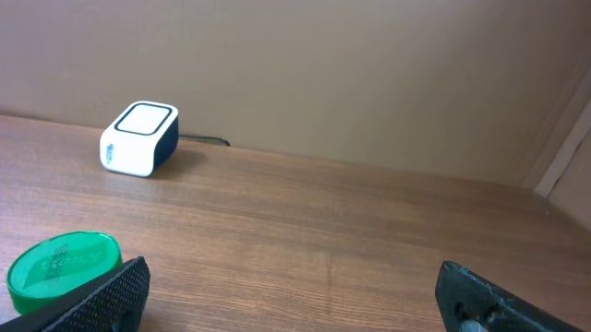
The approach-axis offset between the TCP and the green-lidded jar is 0.093 m.
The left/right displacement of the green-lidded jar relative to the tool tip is 0.159 m left.
